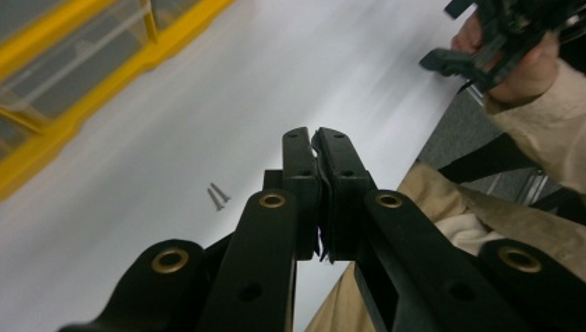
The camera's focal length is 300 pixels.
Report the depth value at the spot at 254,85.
0.332 m, roughly.

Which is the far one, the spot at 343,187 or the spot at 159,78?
My answer is the spot at 159,78.

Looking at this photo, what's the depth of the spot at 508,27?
0.283 m, roughly.

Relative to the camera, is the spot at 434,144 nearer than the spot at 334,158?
Nope

